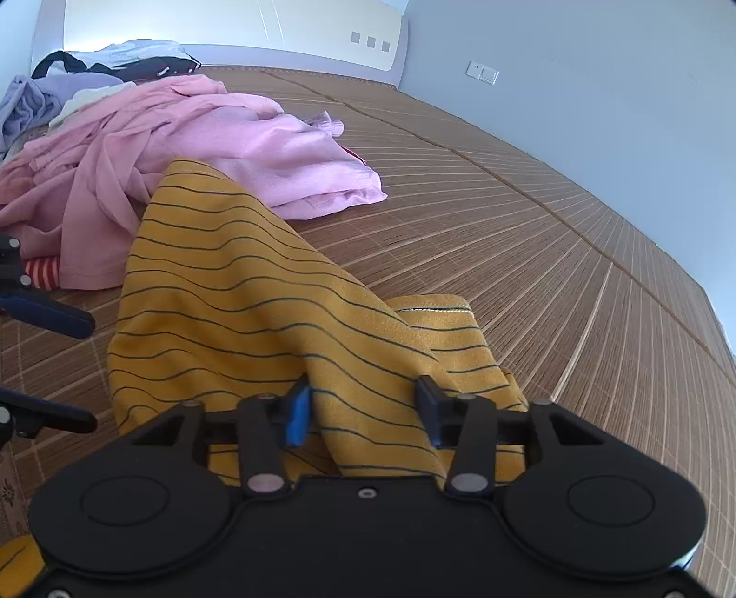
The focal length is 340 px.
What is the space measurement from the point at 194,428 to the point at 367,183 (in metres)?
0.300

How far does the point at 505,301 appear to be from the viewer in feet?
1.011

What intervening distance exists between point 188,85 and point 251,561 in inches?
14.50

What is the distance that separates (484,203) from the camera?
499mm

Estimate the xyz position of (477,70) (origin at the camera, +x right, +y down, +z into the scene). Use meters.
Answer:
(0.553, -1.148, 1.413)

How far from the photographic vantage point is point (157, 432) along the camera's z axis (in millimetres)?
70

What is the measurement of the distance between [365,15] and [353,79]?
0.381 m

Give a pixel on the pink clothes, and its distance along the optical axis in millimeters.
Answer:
[206, 144], 249 millimeters

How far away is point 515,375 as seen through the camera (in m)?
0.234

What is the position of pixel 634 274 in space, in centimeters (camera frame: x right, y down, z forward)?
(53.1, -5.0, 53.9)

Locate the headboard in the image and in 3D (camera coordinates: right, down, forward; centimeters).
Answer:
(229,19), at (-52.7, -107.5, 92.5)

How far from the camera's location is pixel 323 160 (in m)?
0.314

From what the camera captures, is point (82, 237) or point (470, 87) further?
point (470, 87)

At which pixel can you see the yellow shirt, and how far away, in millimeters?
(239,293), 153 millimeters

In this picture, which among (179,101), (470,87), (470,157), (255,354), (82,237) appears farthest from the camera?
(470,87)

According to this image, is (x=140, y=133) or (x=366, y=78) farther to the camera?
(x=366, y=78)

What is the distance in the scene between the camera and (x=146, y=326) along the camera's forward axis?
0.449 feet

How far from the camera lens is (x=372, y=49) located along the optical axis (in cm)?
145.9

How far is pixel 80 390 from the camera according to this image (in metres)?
0.134

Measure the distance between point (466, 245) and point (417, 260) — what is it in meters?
0.085
